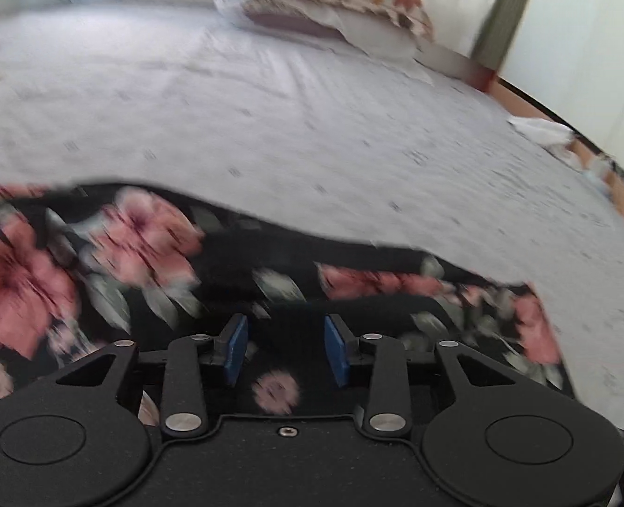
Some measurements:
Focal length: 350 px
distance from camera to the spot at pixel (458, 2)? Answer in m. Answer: 1.327 meters
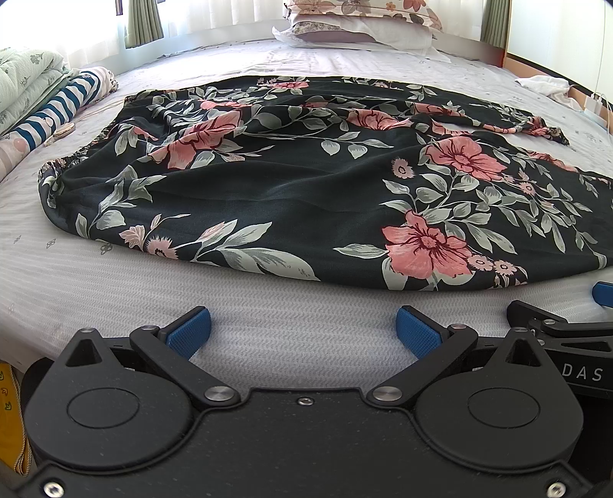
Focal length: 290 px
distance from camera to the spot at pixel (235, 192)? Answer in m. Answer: 0.217 meters
